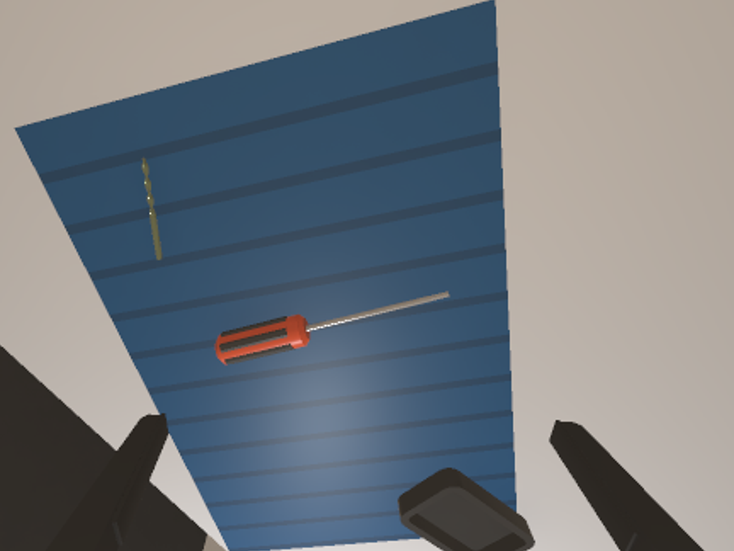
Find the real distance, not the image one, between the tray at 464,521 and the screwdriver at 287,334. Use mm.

Somewhere around 230 millimeters.

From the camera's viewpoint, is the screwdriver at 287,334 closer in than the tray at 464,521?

yes

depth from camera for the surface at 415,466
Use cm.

Approximately 32 centimeters.

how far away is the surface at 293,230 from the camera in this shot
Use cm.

I'd estimate 23 centimeters.

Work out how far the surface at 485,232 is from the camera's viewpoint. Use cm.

The camera is 24 centimeters from the surface at 485,232.

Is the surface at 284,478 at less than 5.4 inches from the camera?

no

